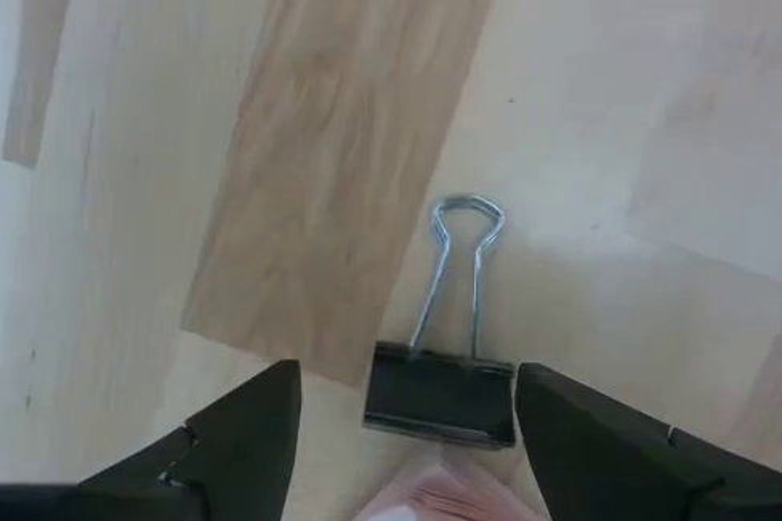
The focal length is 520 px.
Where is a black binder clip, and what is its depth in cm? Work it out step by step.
Location: (439, 395)
Opposite edges: (439, 202), (439, 440)
Apparent span = 440 - 202 = 238 px
Real span ≈ 5.5 cm
Depth = focal length · real span / apparent span = 520 · 5.5 / 238 = 12.0 cm
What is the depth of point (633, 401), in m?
0.123
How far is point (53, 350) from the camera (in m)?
0.131
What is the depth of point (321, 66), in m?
0.115
